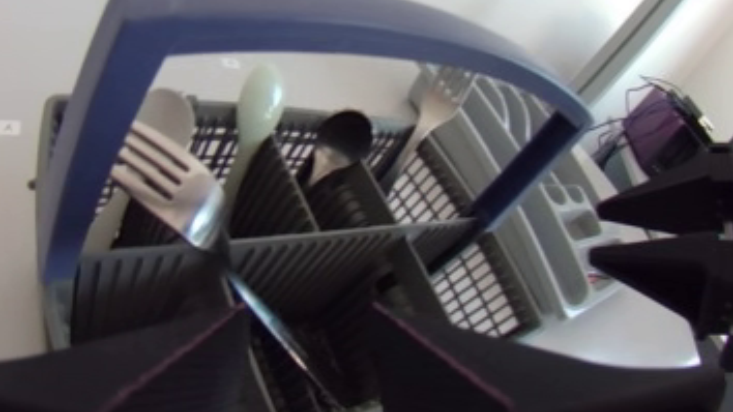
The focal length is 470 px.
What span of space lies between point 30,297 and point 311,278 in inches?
6.17

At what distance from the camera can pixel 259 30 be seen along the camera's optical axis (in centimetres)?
8.2

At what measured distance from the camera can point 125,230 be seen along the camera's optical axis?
0.597 feet

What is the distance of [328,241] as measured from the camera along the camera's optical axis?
192 mm

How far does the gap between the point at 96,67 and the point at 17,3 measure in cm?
40.8

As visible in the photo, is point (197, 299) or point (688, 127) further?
point (688, 127)

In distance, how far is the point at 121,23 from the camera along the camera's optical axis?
67 mm

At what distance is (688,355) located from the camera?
651mm

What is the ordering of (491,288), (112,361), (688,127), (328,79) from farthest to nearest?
1. (688,127)
2. (328,79)
3. (491,288)
4. (112,361)

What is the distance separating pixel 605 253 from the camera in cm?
23.1

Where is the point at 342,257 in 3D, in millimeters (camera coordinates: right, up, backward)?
(-11, -24, -213)

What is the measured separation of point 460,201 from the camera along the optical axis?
0.909 feet

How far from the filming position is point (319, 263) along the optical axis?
0.683ft

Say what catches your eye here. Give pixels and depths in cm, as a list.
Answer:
- grey cutlery basket (156, 286): 15.5 cm
- fork (166, 179): 13.1 cm

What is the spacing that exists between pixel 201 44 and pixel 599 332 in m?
0.57

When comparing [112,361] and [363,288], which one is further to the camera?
[363,288]

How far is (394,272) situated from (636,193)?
0.509 ft

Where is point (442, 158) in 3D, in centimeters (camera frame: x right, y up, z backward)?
(4.7, 2.9, -28.6)
